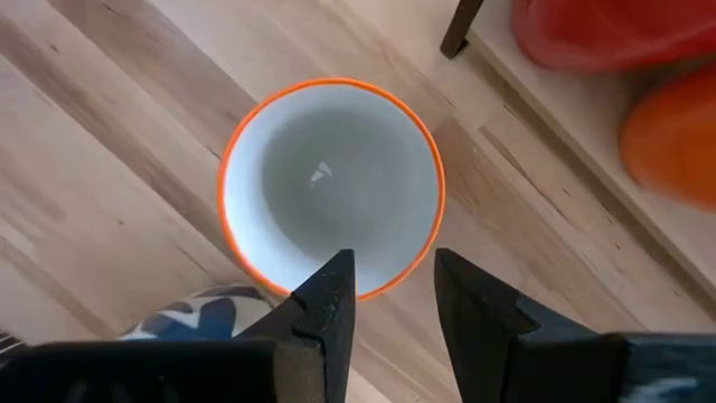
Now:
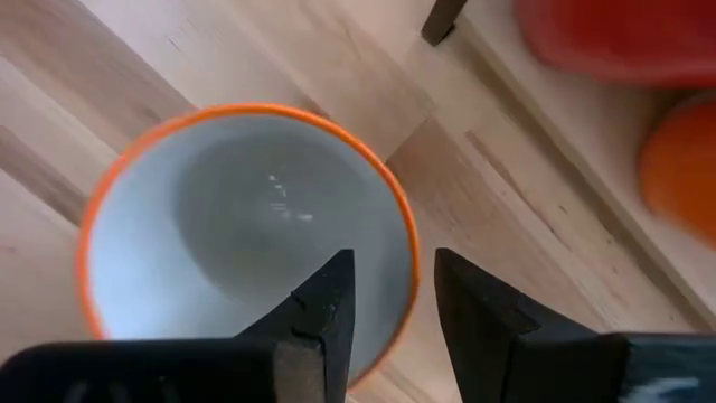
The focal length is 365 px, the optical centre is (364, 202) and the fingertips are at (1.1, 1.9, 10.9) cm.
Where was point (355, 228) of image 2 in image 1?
[395, 202]
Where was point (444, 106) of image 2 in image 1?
[460, 107]
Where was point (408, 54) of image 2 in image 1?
[431, 66]
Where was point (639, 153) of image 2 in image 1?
[620, 132]
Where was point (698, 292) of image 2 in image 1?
[696, 265]
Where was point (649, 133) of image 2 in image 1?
[628, 115]
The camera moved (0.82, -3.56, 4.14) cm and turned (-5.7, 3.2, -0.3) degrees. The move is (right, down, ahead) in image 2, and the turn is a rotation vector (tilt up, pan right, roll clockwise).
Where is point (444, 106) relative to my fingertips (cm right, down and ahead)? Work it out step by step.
Same point in image 1: (460, 107)
Lens distortion: small
Corrected for the turn = (460, 107) rotated by (5.7, -3.2, 0.3) degrees = (442, 69)
Disparity in y = 69 - 106 = -37 px
Pixels from centre = 69 - 202 = -133 px
Depth = (focal length · move down - pixels from centre · move ahead) / disparity = (365 · (-3.56) - (-133) · 4.14) / (-37) = (-1299.4 - (-550.62)) / (-37) = -748.78 / (-37) = 20.2 cm
Right of the camera = (x - centre x) · depth / focal length = (444 - 364) · 20.2 / 365 = 4.4 cm
Down from the camera = (y - centre y) · depth / focal length = (106 - 202) · 20.2 / 365 = -5.3 cm
Offset = (right, down, depth) - fingertips = (4.4, -5.3, 20.2) - (1.1, 1.9, 10.9) = (3.3, -7.2, 9.3) cm
If I closed now, would that point be between the fingertips? no
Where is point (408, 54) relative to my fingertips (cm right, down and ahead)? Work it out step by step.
Same point in image 1: (431, 66)
Lens distortion: small
Corrected for the turn = (431, 66) rotated by (5.7, -3.2, 0.3) degrees = (413, 25)
Disparity in y = 25 - 54 = -29 px
Pixels from centre = 25 - 202 = -177 px
Depth = (focal length · move down - pixels from centre · move ahead) / disparity = (365 · (-3.56) - (-177) · 4.14) / (-29) = (-1299.4 - (-732.78)) / (-29) = -566.62 / (-29) = 19.5 cm
Right of the camera = (x - centre x) · depth / focal length = (408 - 364) · 19.5 / 365 = 2.4 cm
Down from the camera = (y - centre y) · depth / focal length = (54 - 202) · 19.5 / 365 = -7.9 cm
Offset = (right, down, depth) - fingertips = (2.4, -7.9, 19.5) - (1.1, 1.9, 10.9) = (1.3, -9.8, 8.6) cm
If I closed now, would that point be between the fingertips? no
